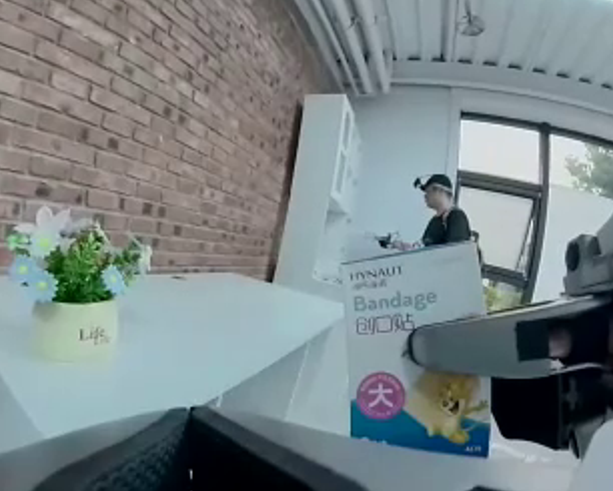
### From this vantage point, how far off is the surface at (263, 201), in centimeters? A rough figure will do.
175 centimeters.

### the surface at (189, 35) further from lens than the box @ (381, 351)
Yes.

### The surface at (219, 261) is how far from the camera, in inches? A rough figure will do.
55 inches.

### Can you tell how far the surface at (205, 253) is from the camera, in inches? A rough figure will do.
51 inches.

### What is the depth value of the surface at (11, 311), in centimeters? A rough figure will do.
32 centimeters.

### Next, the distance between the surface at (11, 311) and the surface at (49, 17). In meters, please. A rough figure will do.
0.72 meters.

